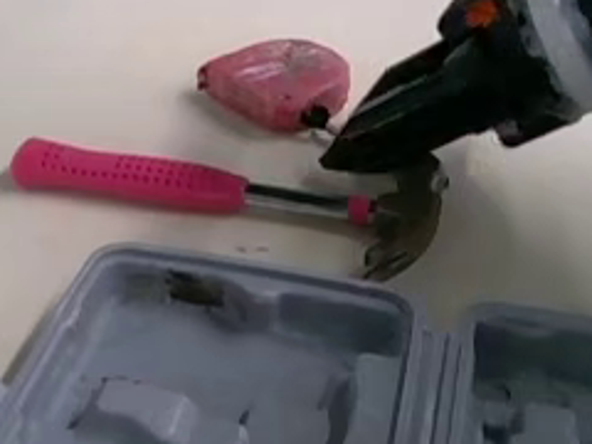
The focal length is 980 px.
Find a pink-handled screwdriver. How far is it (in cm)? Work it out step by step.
Position in the image: (166, 183)
Edge pixels: (13, 161), (373, 209)
Apparent span = sqrt((373 - 13)**2 + (209 - 161)**2) = 363 px
Real span ~ 15.1 cm
Depth = focal length * real span / apparent span = 980 * 15.1 / 363 = 40.8 cm
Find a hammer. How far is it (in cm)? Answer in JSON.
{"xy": [400, 215], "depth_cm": 37.4}
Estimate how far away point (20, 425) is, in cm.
29.8
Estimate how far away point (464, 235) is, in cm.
37.8
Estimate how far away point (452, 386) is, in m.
0.299
